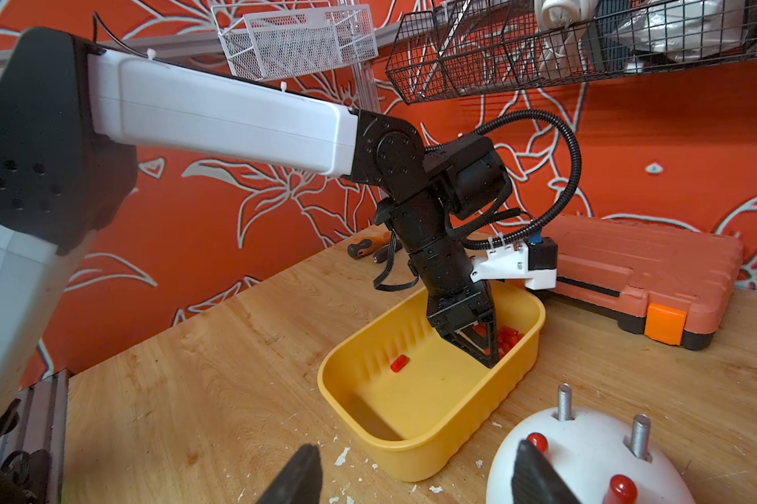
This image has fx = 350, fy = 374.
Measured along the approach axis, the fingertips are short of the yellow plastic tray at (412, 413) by 208 millimeters.
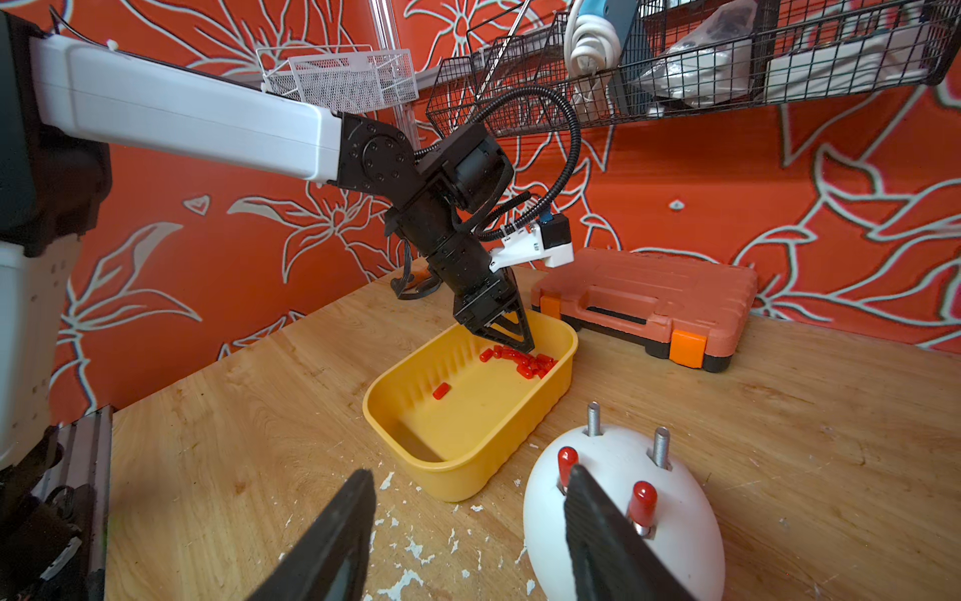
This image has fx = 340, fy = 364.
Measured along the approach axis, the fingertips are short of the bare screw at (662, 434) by 78 millimeters.
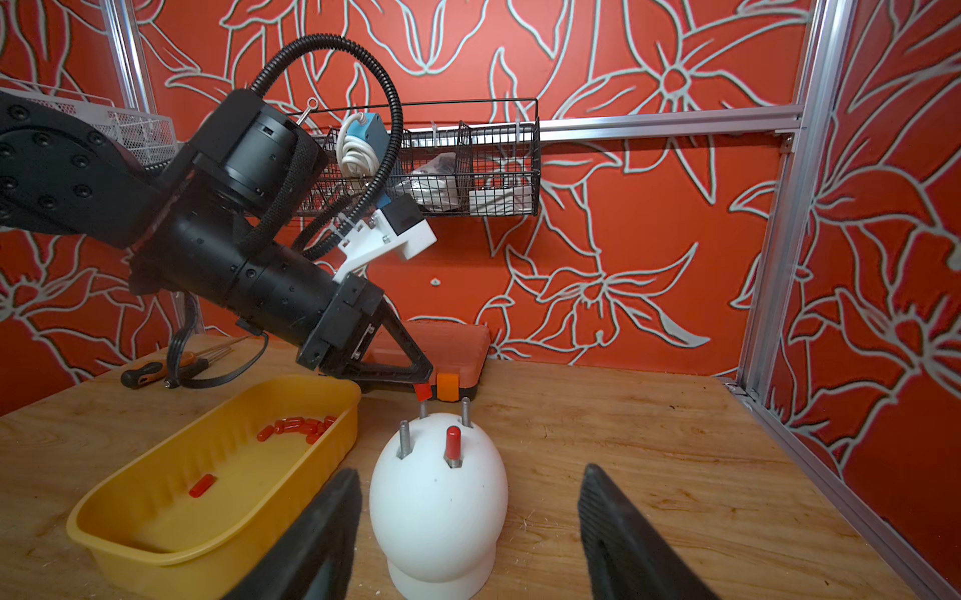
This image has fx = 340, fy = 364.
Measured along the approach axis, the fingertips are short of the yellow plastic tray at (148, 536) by 128 millimeters.
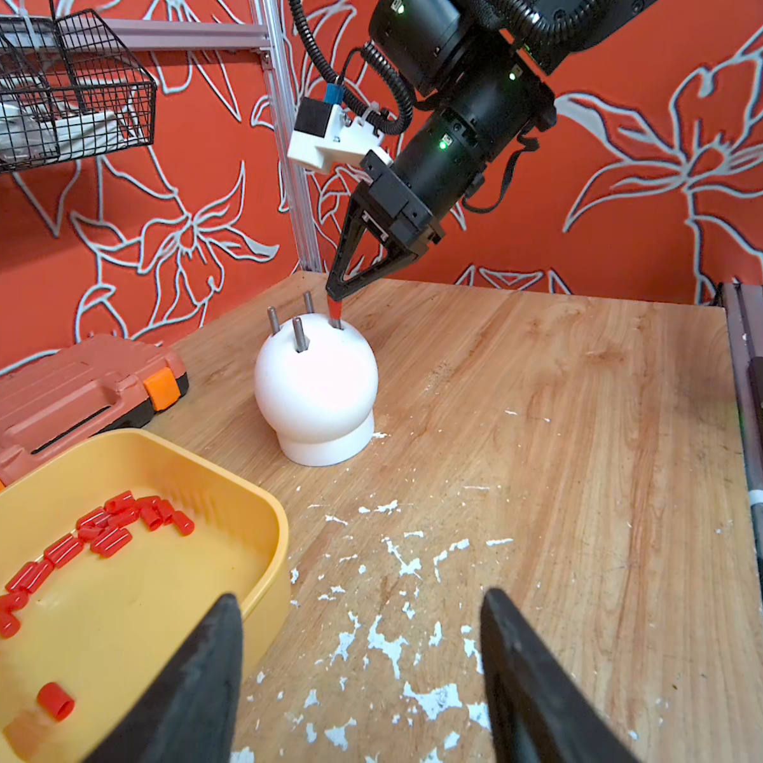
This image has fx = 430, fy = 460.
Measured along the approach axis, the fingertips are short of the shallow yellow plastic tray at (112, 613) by 137 millimeters.
